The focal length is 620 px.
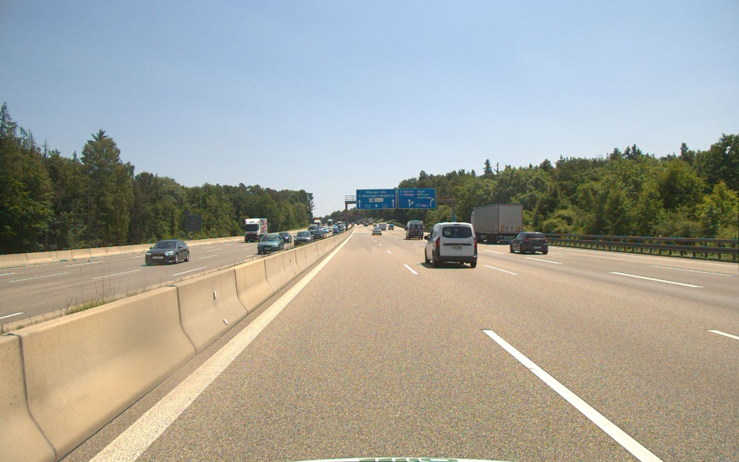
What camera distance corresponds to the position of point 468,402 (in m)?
5.64

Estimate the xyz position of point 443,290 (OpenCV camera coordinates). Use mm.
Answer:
(1741, 1547, 16006)

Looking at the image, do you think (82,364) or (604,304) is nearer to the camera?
(82,364)

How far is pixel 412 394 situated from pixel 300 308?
256 inches

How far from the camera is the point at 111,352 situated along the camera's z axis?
17.5 ft

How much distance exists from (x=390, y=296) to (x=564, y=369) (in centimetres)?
765

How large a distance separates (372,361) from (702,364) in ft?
12.5

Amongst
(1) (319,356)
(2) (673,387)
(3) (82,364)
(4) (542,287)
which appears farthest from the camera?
(4) (542,287)

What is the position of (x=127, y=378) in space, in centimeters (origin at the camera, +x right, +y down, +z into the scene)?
(-221, 128, 553)

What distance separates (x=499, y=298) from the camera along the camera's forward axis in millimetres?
14060

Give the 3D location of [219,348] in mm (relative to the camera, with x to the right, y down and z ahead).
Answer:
(-2013, 1491, 8045)

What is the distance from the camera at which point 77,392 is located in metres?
4.61

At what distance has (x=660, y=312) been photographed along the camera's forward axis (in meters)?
11.6

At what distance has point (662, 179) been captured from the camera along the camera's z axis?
58.4 meters

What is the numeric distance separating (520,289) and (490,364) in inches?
365

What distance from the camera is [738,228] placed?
136 feet

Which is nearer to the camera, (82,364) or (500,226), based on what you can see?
(82,364)

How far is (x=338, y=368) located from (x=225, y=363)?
1308mm

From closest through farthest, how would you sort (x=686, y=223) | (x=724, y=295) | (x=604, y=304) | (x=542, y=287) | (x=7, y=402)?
1. (x=7, y=402)
2. (x=604, y=304)
3. (x=724, y=295)
4. (x=542, y=287)
5. (x=686, y=223)

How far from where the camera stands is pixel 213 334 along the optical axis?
840 centimetres

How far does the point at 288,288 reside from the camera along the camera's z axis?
52.5ft

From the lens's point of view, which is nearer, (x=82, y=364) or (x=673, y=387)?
(x=82, y=364)

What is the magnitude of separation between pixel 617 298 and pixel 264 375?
10.0 metres
